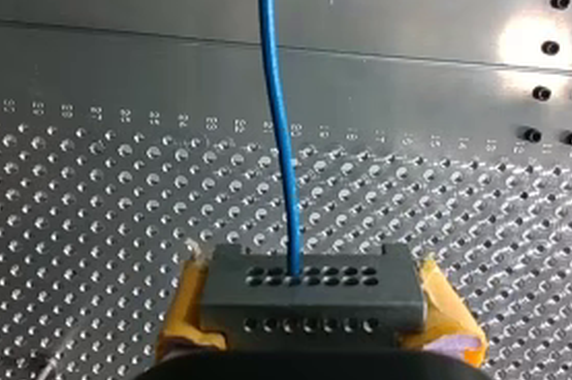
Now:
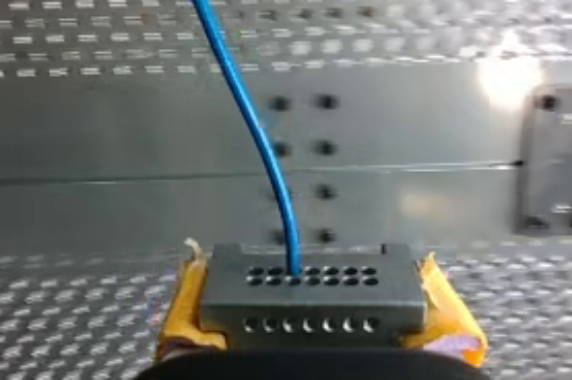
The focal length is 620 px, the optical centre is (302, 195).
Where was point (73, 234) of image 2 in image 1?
[336, 107]
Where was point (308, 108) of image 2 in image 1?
out of view
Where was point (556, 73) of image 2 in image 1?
out of view
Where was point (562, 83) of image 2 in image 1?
out of view
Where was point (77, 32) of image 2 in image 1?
out of view
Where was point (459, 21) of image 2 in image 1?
out of view
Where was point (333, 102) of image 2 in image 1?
out of view
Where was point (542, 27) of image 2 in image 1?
out of view
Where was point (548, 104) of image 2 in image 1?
out of view
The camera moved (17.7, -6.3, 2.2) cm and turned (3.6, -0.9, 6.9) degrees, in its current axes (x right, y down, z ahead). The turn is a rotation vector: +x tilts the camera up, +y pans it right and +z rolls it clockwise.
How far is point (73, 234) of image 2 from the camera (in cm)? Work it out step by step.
Match in image 1: (336, 107)
Lens distortion: small
Corrected for the turn = (336, 107) rotated by (-3.6, 0.9, -6.9) degrees = (337, 142)
Disparity in x = 337 − 73 = 264 px
Pixels from centre = 337 − 302 = 35 px
Depth = (focal length × move right − pixels from centre × move ahead) ÷ disparity = (620 × 17.7 − 35 × 2.2) ÷ 264 = (10974 − 77) ÷ 264 = 10897 ÷ 264 = 41.3 cm
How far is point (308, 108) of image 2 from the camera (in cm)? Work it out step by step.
Match in image 1: out of view, so can't triangulate
Estimated depth ≈ 39.9 cm
